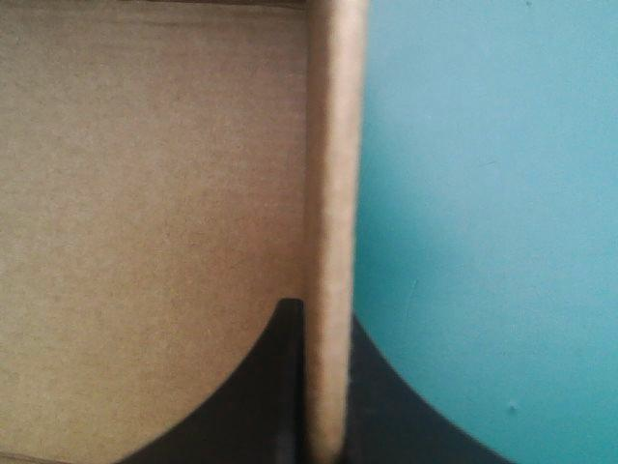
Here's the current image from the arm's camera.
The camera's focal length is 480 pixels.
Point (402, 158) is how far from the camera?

around 20.5 centimetres

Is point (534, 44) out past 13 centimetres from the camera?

yes

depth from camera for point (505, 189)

around 20.2 centimetres

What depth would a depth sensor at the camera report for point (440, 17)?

around 19.9 centimetres

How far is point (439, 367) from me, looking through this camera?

around 21.0 centimetres

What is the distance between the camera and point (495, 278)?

around 20.5 centimetres

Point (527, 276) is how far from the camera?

around 20.4 centimetres

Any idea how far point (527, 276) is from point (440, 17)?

around 11.5 centimetres

